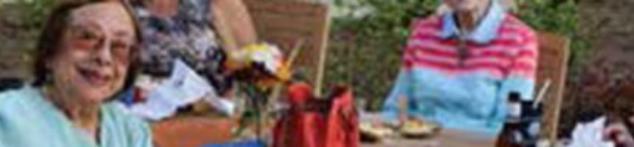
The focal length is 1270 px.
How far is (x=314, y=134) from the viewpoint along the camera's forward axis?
244 centimetres

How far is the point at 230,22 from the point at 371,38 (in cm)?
273

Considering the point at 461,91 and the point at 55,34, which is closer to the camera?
the point at 55,34

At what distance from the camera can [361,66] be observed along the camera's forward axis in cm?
588

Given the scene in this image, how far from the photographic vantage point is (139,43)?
89.8 inches

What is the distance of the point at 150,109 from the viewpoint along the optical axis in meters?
3.14

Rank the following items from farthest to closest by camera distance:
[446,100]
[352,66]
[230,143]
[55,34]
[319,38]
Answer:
[352,66] > [319,38] > [446,100] > [230,143] > [55,34]

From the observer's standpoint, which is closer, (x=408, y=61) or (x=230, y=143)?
(x=230, y=143)

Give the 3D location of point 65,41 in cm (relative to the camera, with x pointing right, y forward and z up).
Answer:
(-43, 214, 5)

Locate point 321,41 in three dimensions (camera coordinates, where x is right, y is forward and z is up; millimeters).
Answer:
(13, 4133, 103)

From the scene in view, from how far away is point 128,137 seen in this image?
228 cm

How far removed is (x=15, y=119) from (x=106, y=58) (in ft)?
0.64

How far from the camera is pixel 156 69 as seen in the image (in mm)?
3745

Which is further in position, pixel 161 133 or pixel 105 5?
pixel 161 133

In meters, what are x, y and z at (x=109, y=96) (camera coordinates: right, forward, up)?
(-0.36, 2.19, -0.04)

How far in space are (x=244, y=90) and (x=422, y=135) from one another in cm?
50

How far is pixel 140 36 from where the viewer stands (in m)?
2.30

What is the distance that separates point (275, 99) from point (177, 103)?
13.6 inches

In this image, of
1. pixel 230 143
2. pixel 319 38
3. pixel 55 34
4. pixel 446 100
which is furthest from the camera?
pixel 319 38

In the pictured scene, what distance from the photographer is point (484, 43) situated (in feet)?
11.0

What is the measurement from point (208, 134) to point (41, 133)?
89 centimetres

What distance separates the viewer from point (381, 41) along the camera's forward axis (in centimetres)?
644

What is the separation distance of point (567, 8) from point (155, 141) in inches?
147
